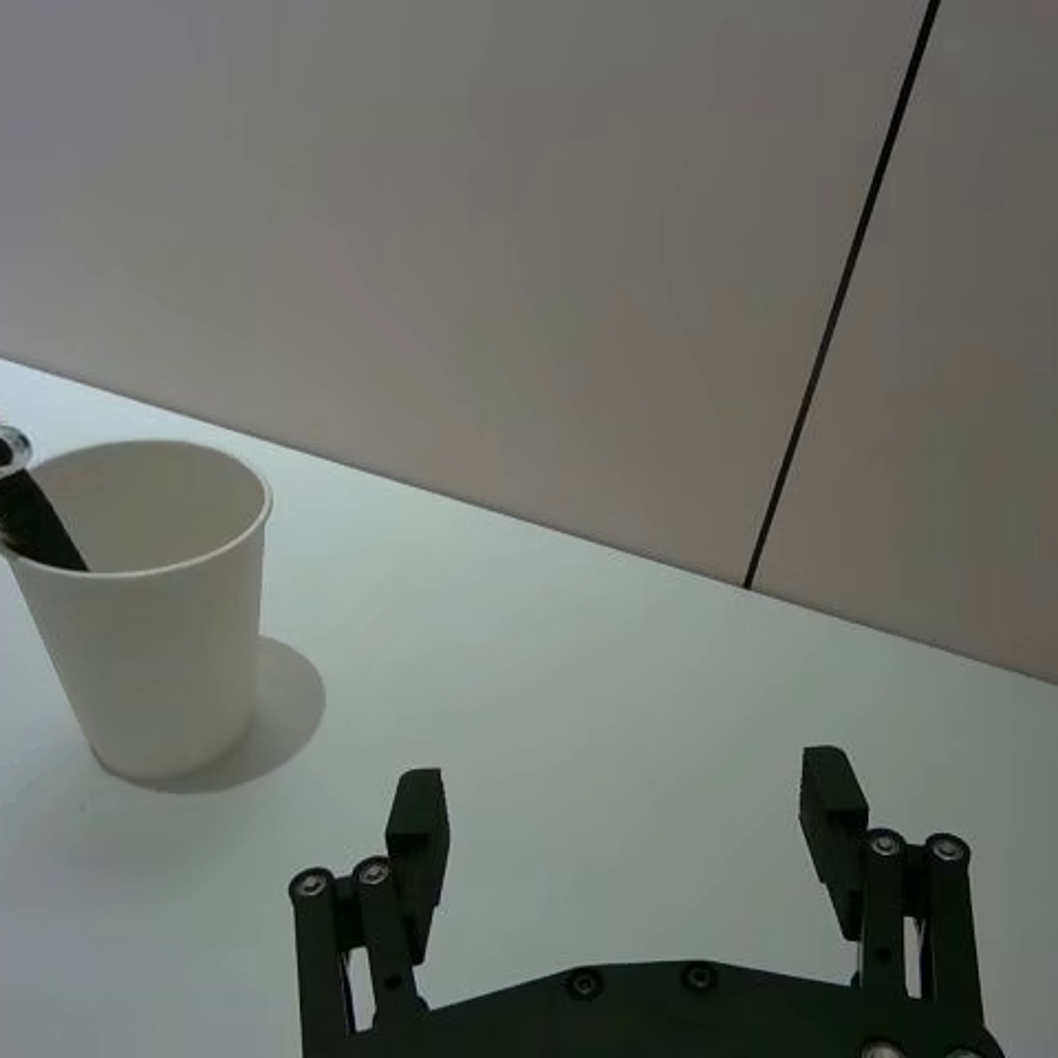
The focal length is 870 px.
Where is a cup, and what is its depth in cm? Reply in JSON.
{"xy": [150, 633], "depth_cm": 28.8}
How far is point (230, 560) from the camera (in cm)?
29.4
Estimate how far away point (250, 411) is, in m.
0.55
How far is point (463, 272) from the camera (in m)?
0.46
